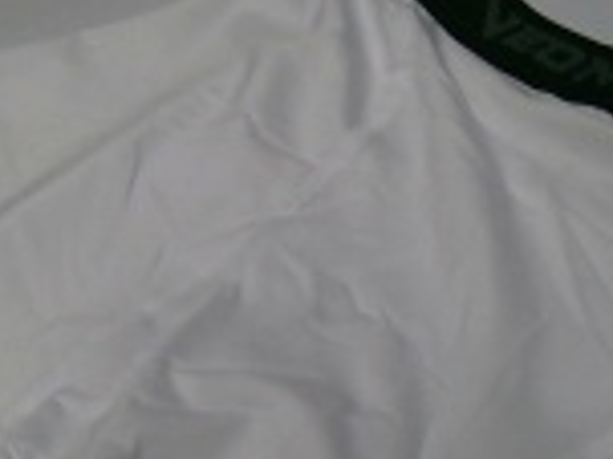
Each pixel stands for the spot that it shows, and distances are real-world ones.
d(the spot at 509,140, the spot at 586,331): 3.1 inches
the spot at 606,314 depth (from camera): 9.8 inches
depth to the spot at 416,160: 11.6 inches
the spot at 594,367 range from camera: 9.3 inches
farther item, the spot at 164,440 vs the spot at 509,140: The spot at 509,140
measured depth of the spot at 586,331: 9.7 inches
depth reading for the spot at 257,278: 10.2 inches
